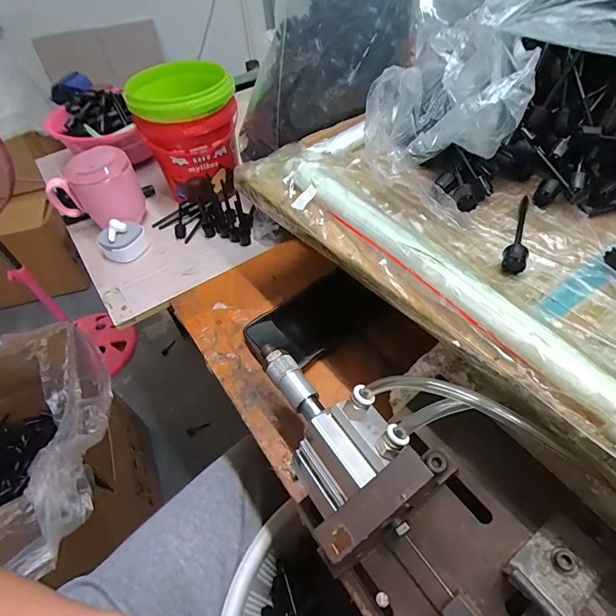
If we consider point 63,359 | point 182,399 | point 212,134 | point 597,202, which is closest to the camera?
point 597,202

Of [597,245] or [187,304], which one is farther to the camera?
[187,304]

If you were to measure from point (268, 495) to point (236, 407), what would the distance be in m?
0.175

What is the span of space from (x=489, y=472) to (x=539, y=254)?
0.152 m

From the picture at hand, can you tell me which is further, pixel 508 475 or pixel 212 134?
pixel 212 134

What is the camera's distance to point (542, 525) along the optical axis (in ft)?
0.766

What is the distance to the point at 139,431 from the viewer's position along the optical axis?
1.047m

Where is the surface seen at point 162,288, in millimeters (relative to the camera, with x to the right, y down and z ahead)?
(-177, -24, 476)

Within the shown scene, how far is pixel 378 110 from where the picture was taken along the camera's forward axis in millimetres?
280

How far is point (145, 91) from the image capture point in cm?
53.2

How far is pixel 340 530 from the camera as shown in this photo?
0.209 metres

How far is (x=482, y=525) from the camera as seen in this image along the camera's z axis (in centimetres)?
24.7

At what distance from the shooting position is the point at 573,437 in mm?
193

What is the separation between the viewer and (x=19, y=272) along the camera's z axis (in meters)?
1.077

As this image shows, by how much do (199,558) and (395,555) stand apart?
0.261 metres

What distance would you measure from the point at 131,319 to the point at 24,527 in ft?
1.263

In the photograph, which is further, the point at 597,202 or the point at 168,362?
the point at 168,362

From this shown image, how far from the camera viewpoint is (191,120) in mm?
478

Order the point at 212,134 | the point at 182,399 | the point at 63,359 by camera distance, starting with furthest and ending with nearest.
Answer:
the point at 182,399 → the point at 63,359 → the point at 212,134

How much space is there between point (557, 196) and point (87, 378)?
0.772m

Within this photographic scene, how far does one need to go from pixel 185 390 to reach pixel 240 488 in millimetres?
769

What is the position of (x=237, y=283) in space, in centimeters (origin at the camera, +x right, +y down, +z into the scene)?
(-8.4, -2.9, 46.9)

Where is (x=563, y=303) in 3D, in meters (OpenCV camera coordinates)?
(0.157, -0.003, 0.241)
